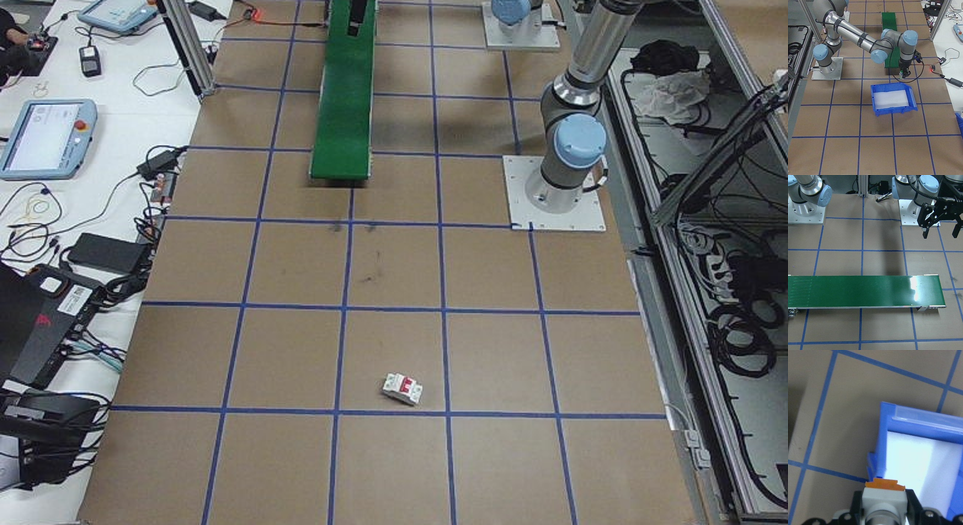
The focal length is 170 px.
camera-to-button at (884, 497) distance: 0.138 m.
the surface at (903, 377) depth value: 0.339 m.
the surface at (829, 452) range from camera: 0.341 m.
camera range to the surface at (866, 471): 0.356 m.
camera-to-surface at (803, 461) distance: 0.336 m.
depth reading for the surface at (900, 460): 0.350 m.
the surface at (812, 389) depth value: 0.320 m.
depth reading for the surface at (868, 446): 0.349 m.
